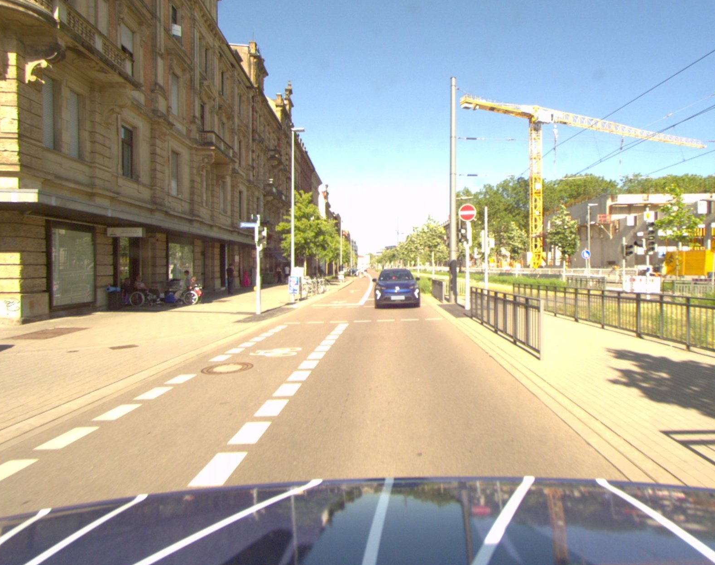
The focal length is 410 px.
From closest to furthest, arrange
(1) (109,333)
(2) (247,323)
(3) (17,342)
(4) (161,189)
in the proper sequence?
(3) (17,342) → (1) (109,333) → (2) (247,323) → (4) (161,189)

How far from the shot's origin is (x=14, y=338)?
35.6ft

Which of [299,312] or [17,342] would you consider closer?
[17,342]

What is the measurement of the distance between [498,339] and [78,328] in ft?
37.4

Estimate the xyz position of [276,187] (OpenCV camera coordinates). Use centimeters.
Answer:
(-743, -908, 3977)

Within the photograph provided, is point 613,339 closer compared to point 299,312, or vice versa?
point 613,339

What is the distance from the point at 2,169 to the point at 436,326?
1233cm

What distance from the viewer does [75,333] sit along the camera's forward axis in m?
11.6

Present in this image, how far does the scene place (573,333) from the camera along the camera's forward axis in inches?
387

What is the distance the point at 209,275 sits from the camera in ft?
86.3

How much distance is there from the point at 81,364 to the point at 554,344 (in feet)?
30.5

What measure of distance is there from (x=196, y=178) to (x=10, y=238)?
1236 centimetres

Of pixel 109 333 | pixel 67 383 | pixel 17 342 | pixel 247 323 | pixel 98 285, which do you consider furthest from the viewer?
pixel 98 285

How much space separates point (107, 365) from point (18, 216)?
6587mm

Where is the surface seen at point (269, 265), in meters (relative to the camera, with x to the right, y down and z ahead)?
(-8.36, -1.62, 40.97)

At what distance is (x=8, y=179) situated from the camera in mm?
11838

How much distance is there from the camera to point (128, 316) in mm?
14761

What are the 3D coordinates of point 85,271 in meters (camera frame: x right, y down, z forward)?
(-9.06, -0.39, 14.72)

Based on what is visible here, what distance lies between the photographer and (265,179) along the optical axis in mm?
38783

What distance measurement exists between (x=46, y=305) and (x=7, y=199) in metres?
3.92

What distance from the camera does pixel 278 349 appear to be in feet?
29.6

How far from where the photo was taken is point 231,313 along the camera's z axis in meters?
16.2

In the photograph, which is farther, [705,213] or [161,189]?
[705,213]
